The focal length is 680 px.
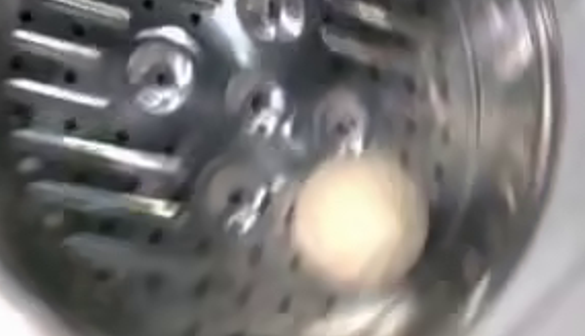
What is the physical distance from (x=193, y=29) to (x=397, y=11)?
118mm

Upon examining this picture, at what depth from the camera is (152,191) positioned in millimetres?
350

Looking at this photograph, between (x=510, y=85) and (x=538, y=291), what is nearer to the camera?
(x=510, y=85)

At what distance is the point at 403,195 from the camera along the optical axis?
355 millimetres

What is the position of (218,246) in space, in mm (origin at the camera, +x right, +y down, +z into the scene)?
(-38, 42, 356)

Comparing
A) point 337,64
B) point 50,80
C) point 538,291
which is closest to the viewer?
point 50,80

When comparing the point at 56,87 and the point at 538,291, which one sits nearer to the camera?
the point at 56,87

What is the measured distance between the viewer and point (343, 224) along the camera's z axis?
355mm

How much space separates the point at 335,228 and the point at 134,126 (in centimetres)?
11.4

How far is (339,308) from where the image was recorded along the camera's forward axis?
358 mm

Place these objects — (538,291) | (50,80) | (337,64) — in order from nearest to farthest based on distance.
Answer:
(50,80) < (337,64) < (538,291)

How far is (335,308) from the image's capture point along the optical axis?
359 millimetres

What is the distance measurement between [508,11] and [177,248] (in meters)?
0.218

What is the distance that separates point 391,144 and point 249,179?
0.086 metres

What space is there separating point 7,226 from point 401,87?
8.74 inches

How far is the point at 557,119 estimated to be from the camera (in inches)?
13.96

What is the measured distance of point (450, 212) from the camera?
371 mm

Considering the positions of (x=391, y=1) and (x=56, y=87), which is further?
(x=391, y=1)

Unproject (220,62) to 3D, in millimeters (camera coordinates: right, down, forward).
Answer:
(-37, -54, 366)

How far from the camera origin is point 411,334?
0.327 m

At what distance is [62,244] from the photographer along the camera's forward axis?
0.333m

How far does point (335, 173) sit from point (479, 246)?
8.5 cm

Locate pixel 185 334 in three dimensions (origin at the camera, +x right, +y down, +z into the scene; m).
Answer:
(-0.054, 0.085, 0.343)
